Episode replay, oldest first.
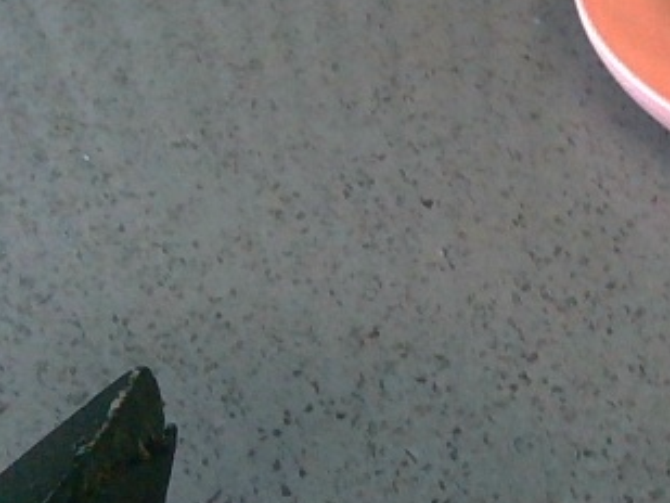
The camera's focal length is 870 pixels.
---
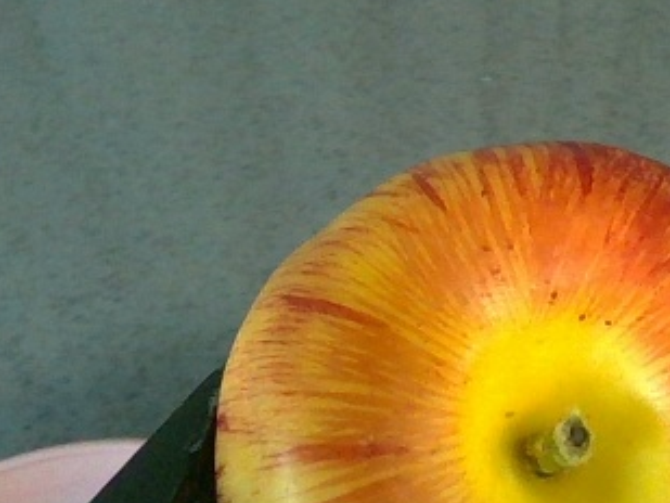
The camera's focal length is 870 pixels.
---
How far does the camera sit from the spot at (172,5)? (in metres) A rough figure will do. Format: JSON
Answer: {"answer_m": 0.45}
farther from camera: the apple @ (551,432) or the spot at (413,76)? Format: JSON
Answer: {"answer": "spot at (413,76)"}
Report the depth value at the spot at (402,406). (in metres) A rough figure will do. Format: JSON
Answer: {"answer_m": 0.07}
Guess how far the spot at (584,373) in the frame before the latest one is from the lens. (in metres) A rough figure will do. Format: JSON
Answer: {"answer_m": 0.22}
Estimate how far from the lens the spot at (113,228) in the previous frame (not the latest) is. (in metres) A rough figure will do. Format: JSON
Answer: {"answer_m": 0.27}
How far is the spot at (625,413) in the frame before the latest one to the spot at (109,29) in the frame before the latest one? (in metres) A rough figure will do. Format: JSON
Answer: {"answer_m": 0.25}
